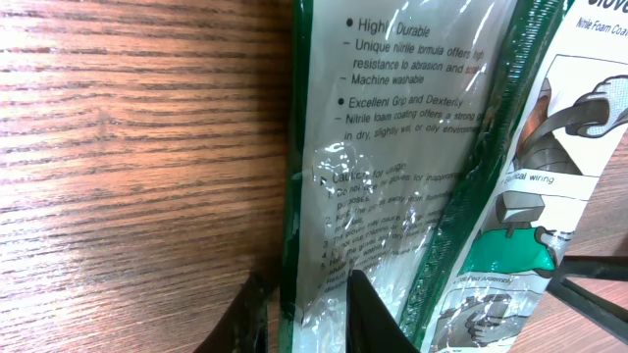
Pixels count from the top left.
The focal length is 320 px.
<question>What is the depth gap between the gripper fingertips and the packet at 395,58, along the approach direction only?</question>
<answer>~0.009 metres</answer>
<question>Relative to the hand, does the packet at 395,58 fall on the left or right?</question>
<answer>right</answer>
